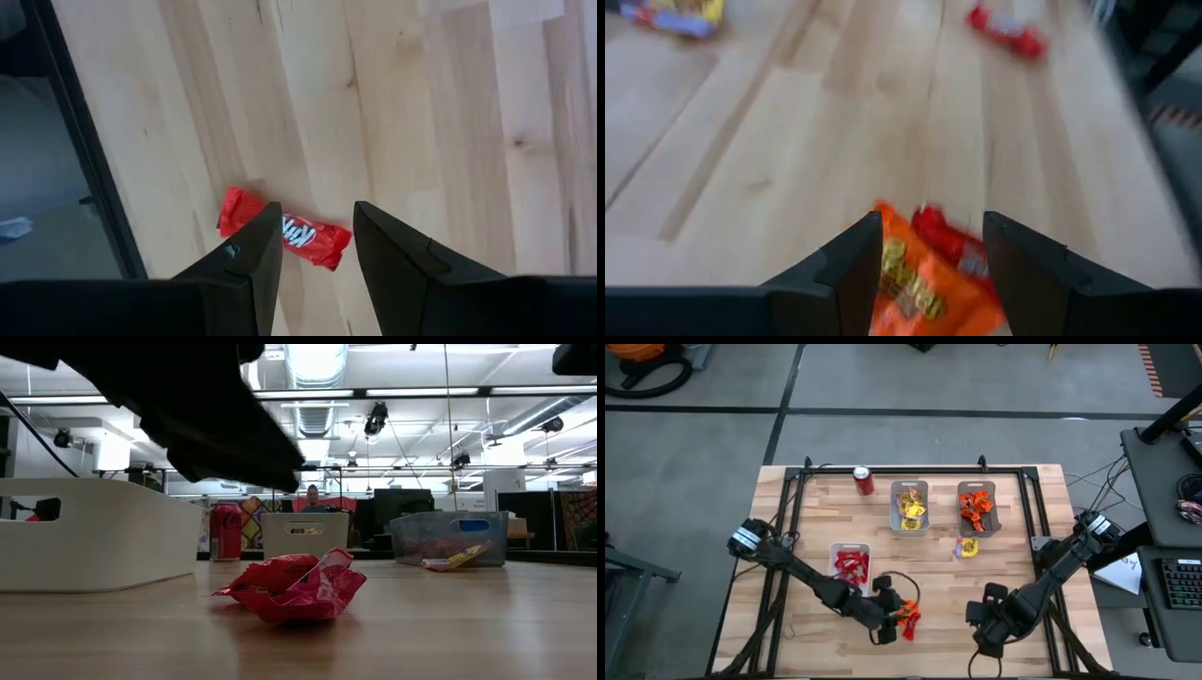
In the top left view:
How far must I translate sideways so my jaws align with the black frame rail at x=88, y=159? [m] My estimate is 0.162 meters left.
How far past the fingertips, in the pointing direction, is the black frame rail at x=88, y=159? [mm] Roughly 111 millimeters ahead of the tips.
